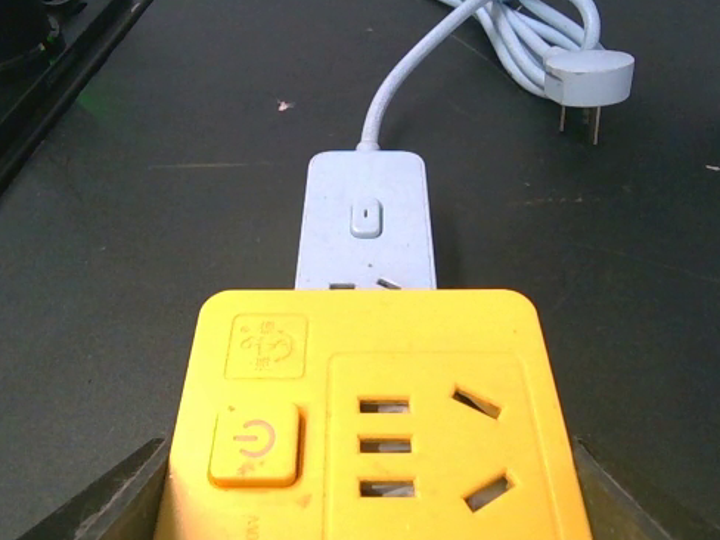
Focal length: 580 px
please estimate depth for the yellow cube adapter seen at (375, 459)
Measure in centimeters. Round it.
8
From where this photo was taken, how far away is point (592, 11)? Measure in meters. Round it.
0.28
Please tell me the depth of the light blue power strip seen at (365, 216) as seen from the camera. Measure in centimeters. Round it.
19
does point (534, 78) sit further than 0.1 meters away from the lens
yep
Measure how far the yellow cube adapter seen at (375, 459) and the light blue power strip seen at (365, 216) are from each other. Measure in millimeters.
119
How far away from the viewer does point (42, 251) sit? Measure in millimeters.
226
